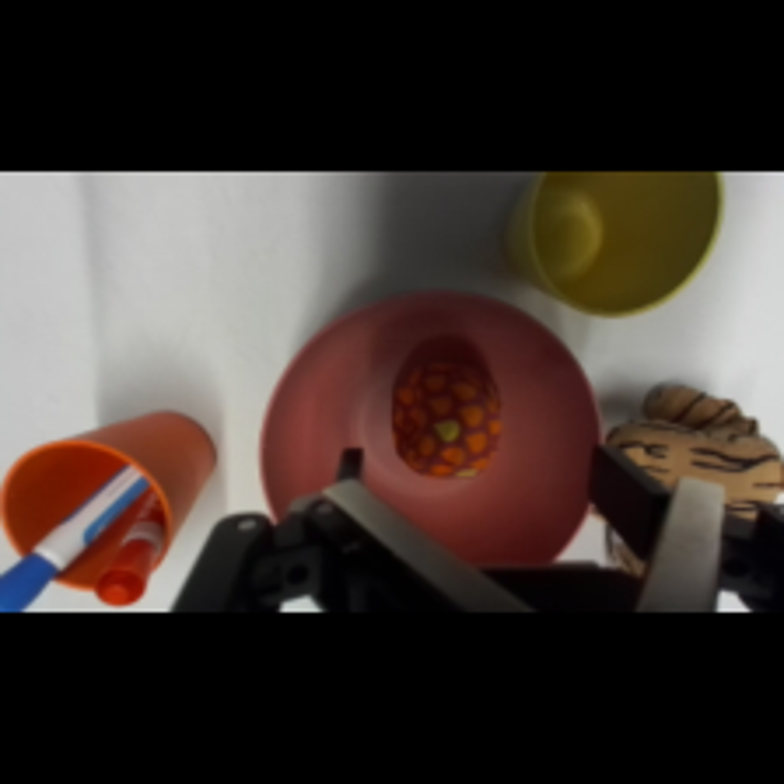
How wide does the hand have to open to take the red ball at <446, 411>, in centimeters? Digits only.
5.7
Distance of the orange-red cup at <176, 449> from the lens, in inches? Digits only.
9.0
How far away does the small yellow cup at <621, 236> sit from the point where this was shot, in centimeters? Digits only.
22.8
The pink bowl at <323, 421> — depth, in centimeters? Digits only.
25.2
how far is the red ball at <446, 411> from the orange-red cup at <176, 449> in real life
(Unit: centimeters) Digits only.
14.6
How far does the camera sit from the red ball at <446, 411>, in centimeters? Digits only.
22.2
